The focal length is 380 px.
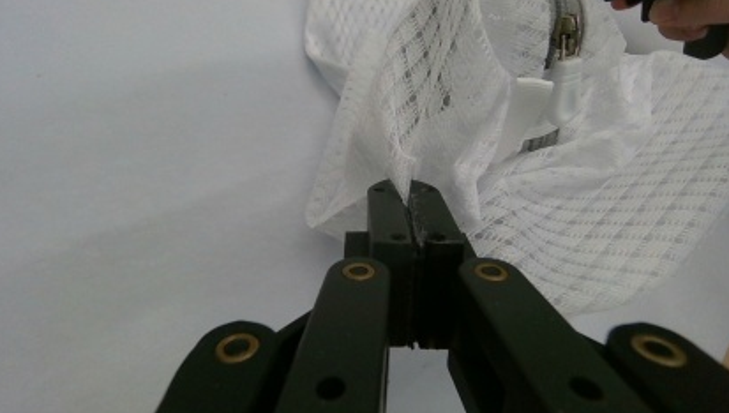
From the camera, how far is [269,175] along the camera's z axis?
16.9 cm

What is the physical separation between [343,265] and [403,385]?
0.331 ft

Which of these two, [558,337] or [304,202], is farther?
[304,202]

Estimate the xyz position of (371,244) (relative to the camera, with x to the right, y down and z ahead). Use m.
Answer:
(0.002, 0.008, 0.083)

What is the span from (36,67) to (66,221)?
6.9 cm

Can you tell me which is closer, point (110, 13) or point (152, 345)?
point (152, 345)

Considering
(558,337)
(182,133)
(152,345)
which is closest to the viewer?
(558,337)

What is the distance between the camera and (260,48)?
196 millimetres

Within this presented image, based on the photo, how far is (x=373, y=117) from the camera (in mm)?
135

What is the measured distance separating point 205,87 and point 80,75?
1.93 inches

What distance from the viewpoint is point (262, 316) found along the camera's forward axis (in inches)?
5.74

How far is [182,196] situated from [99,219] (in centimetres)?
2.9

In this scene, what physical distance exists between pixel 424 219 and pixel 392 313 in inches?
0.93

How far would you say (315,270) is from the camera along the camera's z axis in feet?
0.526

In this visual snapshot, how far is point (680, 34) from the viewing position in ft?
0.959

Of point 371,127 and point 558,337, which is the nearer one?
point 558,337

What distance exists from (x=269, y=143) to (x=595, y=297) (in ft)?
0.570

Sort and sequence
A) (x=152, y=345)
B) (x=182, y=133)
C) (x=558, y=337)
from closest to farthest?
1. (x=558, y=337)
2. (x=152, y=345)
3. (x=182, y=133)

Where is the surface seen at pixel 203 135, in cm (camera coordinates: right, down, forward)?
(-7.0, -3.1, 16.6)

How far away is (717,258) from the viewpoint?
0.852 ft

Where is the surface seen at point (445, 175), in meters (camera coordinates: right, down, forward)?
(0.033, -0.013, 0.158)

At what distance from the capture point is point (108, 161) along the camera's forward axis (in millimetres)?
149

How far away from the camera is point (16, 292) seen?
0.406 ft
